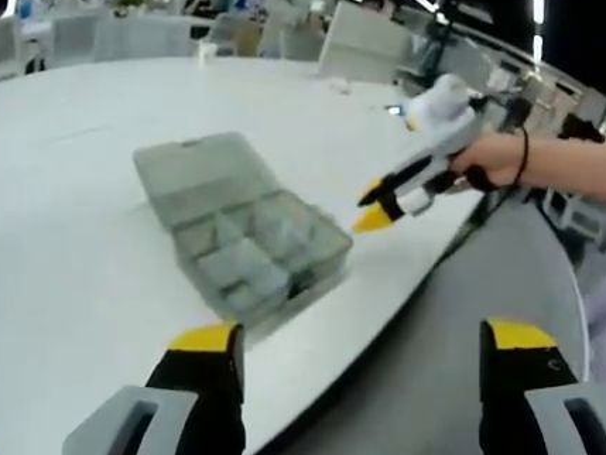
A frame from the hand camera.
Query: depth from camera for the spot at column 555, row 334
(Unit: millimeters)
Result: 151 millimeters.
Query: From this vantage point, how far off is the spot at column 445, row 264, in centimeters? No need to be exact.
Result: 38 centimeters.
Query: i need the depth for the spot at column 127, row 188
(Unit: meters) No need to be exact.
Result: 0.37 meters.
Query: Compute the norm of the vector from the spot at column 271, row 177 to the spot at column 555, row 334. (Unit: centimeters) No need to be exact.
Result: 37 centimeters.
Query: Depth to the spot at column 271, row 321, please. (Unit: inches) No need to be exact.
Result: 11 inches.
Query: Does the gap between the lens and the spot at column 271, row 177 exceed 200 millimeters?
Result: Yes.
